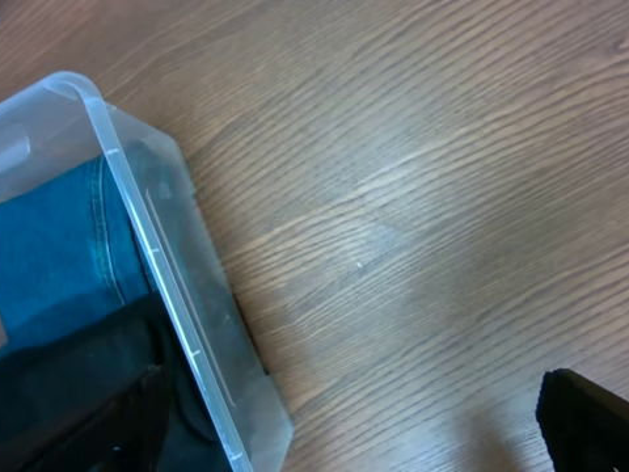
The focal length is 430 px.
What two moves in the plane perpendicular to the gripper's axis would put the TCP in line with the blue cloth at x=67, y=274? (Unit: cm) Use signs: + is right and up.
(-26.2, -12.1)
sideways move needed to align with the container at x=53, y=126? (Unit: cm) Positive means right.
-25.3
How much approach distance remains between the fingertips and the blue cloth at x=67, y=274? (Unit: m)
0.259
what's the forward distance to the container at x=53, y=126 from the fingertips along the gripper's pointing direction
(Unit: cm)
28.3
